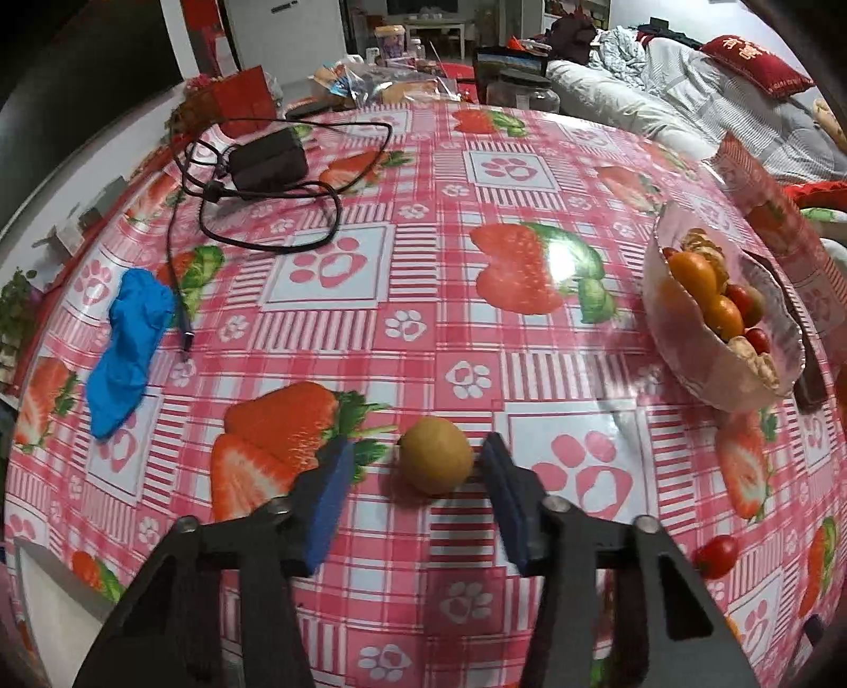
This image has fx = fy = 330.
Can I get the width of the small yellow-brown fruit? approx. 1.1 inches
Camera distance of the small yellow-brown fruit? approx. 4.1 inches
